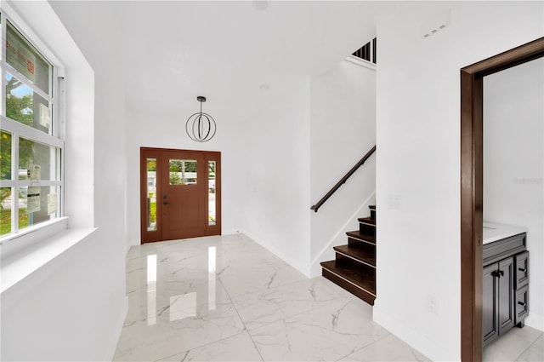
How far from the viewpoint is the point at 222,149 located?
535 cm

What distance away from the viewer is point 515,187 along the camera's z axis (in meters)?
2.22

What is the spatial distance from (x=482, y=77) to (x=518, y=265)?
5.21 ft

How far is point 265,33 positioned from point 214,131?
9.60 feet

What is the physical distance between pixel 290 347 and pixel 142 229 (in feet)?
12.8

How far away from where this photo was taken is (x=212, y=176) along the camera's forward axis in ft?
17.5

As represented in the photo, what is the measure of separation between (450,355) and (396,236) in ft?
2.67

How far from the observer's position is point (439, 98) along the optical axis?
1.66 meters

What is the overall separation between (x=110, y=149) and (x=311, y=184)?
2218 millimetres

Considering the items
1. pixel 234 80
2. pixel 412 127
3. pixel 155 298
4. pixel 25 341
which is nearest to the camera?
pixel 25 341

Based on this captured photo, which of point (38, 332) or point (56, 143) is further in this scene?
point (56, 143)

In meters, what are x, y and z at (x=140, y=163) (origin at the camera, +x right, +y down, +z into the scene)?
(-2.55, -0.35, 4.70)

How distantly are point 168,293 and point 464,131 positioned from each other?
9.97 ft

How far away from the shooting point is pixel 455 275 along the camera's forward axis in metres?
1.60

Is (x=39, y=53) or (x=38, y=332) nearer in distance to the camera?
(x=38, y=332)

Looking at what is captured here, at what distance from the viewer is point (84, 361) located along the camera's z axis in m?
1.18

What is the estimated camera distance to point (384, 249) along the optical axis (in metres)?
2.07

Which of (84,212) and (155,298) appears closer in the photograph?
(84,212)

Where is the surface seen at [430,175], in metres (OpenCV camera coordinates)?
(1.13, -0.04, 1.72)

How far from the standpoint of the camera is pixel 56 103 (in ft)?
4.22

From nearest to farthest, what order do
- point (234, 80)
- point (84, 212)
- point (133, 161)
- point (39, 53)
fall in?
point (39, 53) → point (84, 212) → point (234, 80) → point (133, 161)

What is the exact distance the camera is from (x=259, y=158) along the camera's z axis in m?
4.75

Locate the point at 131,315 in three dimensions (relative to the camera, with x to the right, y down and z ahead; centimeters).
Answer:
(-129, 123, 222)
